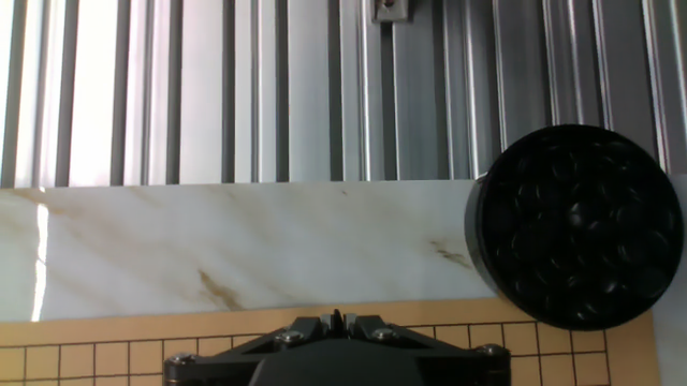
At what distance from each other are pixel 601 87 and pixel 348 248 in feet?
0.74

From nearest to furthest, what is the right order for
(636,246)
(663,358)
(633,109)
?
1. (636,246)
2. (663,358)
3. (633,109)

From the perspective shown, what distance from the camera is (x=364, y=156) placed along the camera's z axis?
0.36m

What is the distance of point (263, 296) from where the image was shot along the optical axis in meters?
0.34

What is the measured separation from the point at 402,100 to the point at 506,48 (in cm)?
8.9

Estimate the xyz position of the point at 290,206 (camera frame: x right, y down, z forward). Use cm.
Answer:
(-4.1, 1.3, 35.0)

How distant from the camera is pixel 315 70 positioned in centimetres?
36.5

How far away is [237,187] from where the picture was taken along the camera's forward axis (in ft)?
1.15

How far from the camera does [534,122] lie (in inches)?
14.21

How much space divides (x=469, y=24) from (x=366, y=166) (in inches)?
5.35

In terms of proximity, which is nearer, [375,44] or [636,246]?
[636,246]

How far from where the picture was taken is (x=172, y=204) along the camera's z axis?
349 millimetres

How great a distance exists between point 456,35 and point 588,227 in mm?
168

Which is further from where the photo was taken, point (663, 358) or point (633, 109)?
point (633, 109)

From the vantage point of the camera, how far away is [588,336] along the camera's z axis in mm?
338

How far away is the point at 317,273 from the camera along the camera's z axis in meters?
0.34

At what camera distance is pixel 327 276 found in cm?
34.3

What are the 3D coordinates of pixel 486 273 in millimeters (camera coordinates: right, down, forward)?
(91, 55, 314)

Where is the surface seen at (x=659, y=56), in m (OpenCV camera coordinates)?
(0.237, -0.100, 0.368)

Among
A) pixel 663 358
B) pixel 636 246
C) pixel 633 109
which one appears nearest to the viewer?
pixel 636 246

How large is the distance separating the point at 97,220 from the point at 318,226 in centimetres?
15.7

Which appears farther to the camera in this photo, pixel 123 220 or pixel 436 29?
pixel 436 29

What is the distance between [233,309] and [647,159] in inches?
11.47
